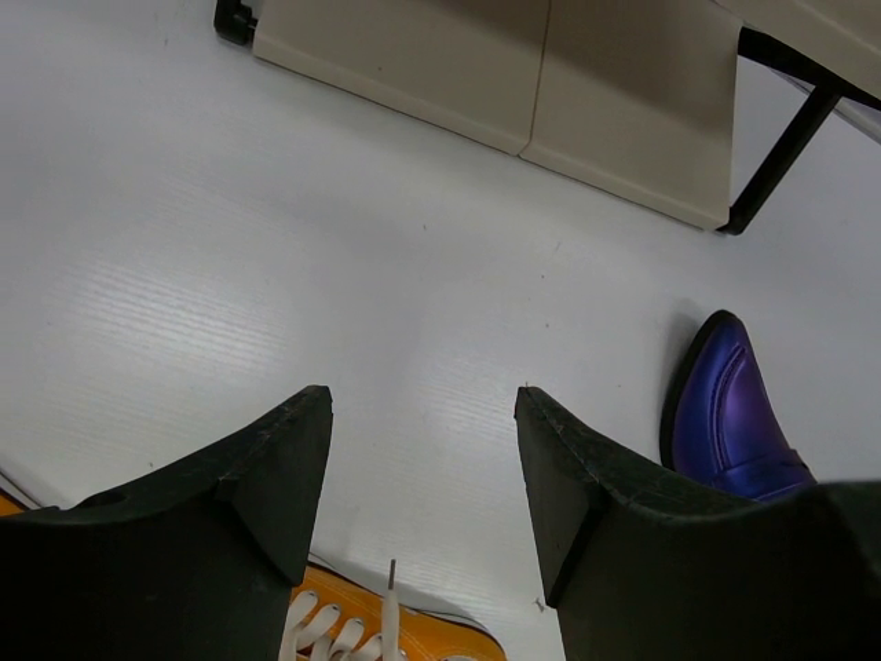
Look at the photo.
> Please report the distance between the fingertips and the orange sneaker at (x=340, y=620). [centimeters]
24.6
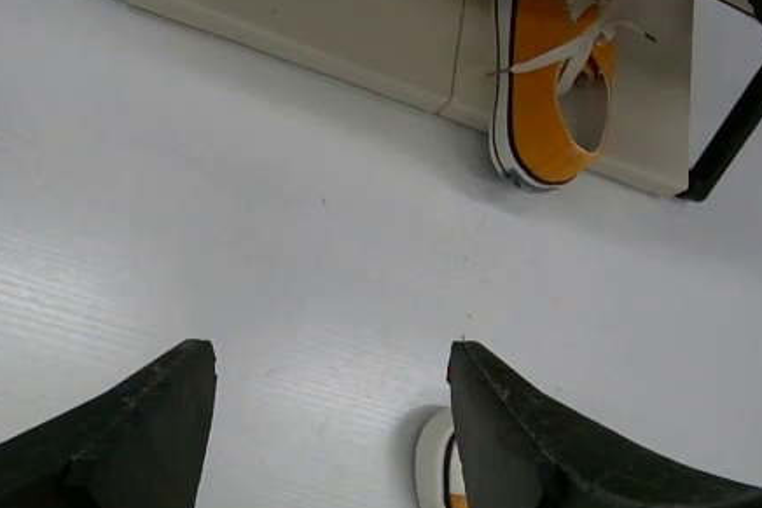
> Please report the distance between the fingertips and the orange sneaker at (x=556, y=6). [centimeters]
41.2
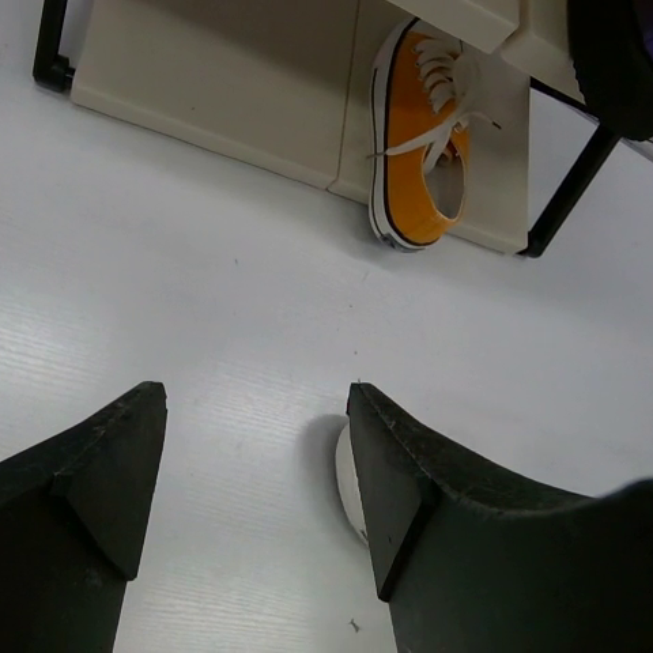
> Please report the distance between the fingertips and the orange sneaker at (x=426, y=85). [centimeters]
41.3
